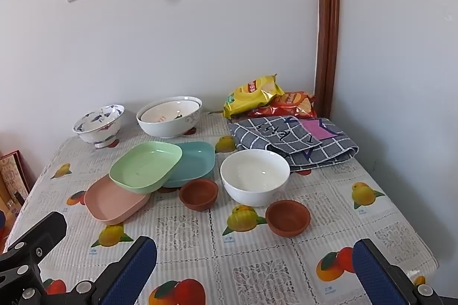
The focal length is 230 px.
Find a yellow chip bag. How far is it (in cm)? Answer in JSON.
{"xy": [257, 93], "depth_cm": 62.2}
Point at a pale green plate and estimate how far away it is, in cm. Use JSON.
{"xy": [141, 170], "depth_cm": 44.1}
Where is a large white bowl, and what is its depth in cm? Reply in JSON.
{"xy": [253, 176], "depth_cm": 44.2}
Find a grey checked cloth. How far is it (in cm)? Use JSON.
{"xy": [309, 143], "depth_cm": 52.2}
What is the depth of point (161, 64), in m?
0.630
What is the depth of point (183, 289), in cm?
28.4
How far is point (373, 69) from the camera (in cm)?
53.9
